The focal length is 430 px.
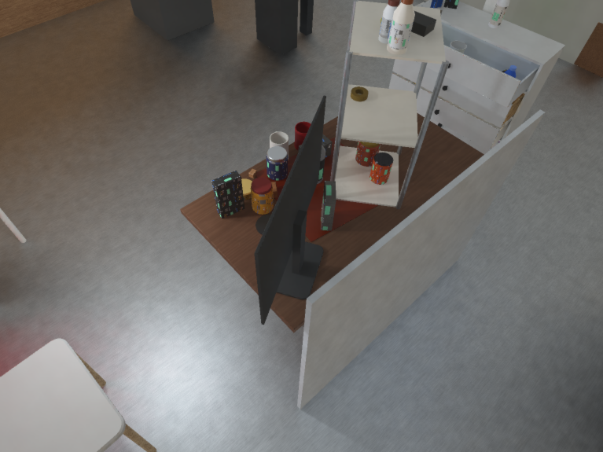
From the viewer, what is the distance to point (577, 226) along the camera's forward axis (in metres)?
2.508

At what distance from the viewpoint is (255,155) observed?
278.1 cm

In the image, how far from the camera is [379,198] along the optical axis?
1.659 m

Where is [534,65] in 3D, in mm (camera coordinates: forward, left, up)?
(2136, -1155, 794)

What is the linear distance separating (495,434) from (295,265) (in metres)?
1.195

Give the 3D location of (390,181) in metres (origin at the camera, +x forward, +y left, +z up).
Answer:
(1.713, -0.352, 0.175)

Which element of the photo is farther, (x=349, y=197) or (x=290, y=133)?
(x=290, y=133)

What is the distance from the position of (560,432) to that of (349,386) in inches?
35.42

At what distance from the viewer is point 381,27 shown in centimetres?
118.0

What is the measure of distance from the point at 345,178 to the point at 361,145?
14.2cm

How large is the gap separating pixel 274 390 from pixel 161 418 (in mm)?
485

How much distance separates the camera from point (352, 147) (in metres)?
1.827

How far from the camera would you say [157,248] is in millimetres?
2328

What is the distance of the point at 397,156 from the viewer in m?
1.801

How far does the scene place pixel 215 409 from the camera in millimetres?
1841

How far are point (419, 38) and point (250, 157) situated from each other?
5.511 feet

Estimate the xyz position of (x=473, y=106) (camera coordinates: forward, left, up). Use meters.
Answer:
(2.293, -0.914, 0.635)

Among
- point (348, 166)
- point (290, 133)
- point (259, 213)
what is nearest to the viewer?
point (259, 213)

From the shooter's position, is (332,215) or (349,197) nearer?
(332,215)

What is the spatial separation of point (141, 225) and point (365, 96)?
4.932 feet

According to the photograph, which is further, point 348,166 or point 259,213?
point 348,166

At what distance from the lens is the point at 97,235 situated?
236.5cm

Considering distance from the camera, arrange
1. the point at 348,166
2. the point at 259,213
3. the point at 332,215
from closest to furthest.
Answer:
the point at 332,215, the point at 259,213, the point at 348,166
